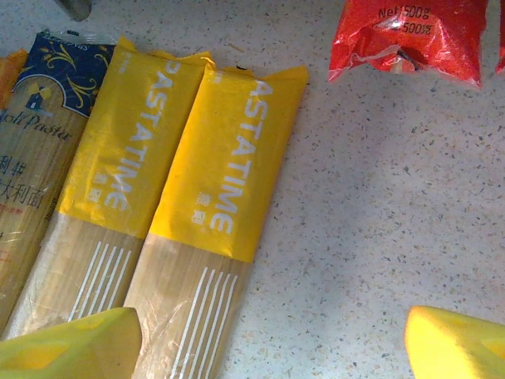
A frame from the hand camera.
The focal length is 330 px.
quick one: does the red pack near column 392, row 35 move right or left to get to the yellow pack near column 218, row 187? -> Left.
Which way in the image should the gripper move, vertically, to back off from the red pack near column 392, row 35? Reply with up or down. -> Down.
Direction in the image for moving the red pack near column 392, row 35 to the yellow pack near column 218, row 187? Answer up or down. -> Down.
